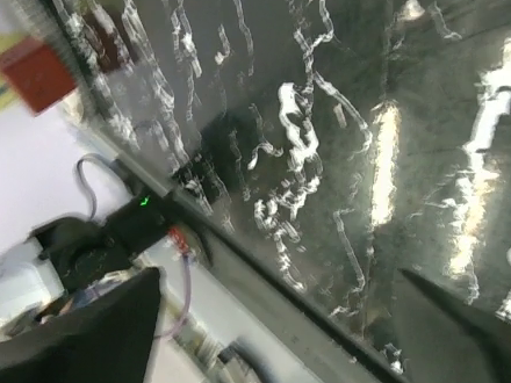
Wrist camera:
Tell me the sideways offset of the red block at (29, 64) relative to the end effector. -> Estimate: 254 millimetres left.
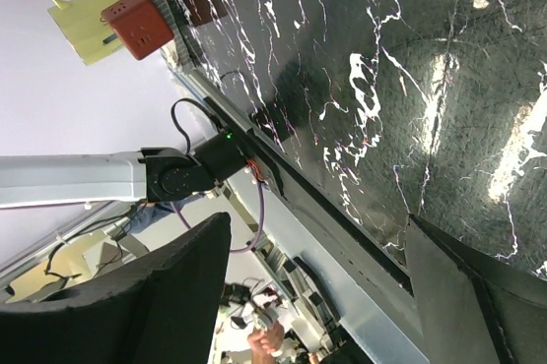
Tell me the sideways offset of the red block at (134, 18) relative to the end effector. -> Estimate: 217 millimetres left.
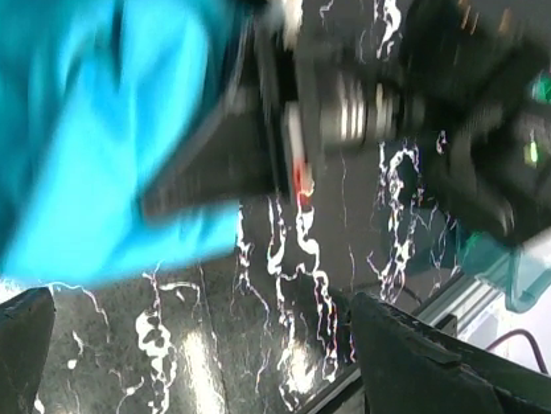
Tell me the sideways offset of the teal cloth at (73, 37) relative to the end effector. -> Estimate: 64 millimetres left.
